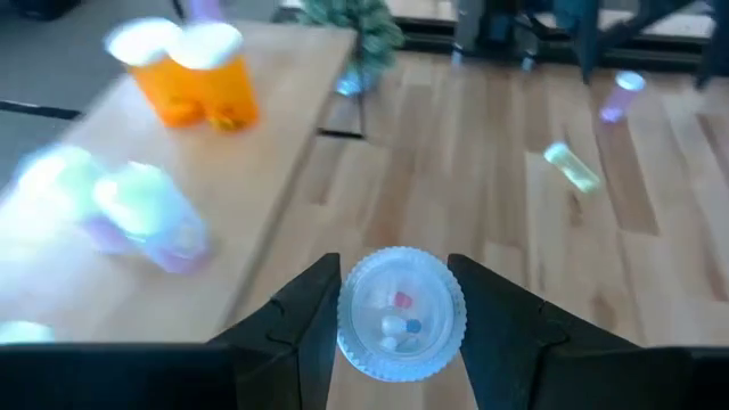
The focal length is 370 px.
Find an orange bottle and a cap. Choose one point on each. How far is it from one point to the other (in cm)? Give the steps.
Orange bottle: pixel (206, 50), depth: about 24.2 cm
Cap: pixel (401, 312), depth: about 8.8 cm
Difference in the image plane: about 17.2 cm
Depth difference = 24.2 - 8.8 = 15.4 cm
Straight-line distance = sqrt(difference in the image plane^2 + depth difference^2) = sqrt(17.2^2 + 15.4^2) = 23.1 cm
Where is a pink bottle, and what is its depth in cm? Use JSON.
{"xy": [629, 80], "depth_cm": 44.3}
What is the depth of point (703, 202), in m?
0.402
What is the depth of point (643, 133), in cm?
46.9
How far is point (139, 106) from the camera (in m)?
0.313
